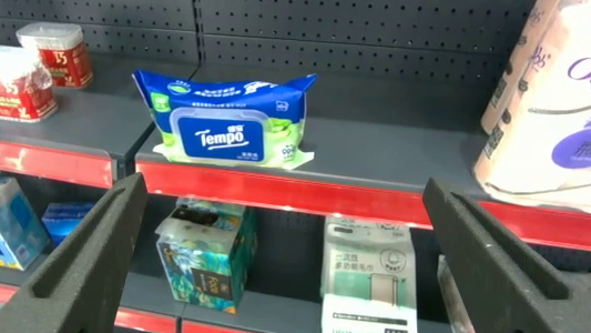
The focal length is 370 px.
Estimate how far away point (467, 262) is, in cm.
10.4
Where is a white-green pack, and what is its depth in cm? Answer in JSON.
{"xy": [369, 316], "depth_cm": 67.2}
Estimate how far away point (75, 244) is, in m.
0.094
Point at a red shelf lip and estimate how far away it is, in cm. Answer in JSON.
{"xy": [64, 165], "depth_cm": 46.0}
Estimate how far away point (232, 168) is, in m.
0.428
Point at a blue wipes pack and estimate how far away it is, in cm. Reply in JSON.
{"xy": [230, 122], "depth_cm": 38.6}
